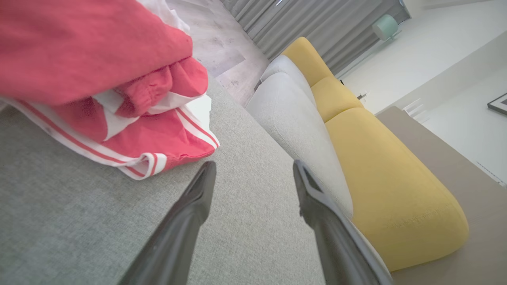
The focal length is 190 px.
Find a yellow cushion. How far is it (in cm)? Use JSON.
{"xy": [409, 218], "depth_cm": 69.4}
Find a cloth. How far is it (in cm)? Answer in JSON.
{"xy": [104, 78], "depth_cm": 8.5}
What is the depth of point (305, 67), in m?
2.568
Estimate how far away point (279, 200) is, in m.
0.287
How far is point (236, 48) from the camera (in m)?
2.172
